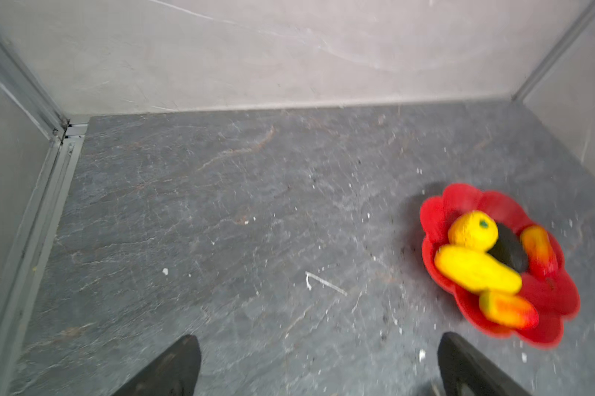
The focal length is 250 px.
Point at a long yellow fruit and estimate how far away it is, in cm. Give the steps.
Pixel: (467, 266)
Edges: (467, 289), (488, 254)
Apparent size = √((488 − 467)² + (289 − 254)²) = 41 px
Real size ≈ 6.0 cm
Distance from the camera = focal length × real size ÷ apparent size = 250 × 6.0 ÷ 41 = 36.6 cm
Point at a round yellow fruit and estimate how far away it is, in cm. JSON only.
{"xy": [474, 229], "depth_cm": 40.1}
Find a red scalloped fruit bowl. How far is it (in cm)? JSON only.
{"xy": [553, 295], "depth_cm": 39.4}
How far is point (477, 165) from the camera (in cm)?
58.0
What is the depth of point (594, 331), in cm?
40.5
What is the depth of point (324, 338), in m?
0.34
